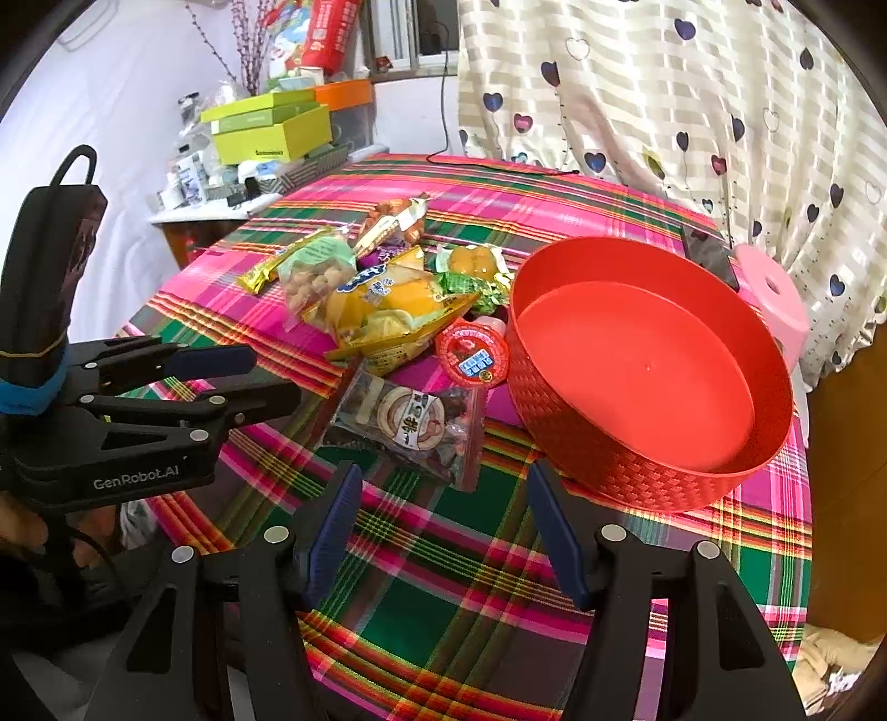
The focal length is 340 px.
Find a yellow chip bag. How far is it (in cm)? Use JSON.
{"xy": [389, 311], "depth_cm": 21.2}
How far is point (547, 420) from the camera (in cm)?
16.7
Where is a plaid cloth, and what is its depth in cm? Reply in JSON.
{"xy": [444, 617], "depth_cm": 13.2}
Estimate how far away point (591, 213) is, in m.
0.412
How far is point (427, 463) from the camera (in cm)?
17.9
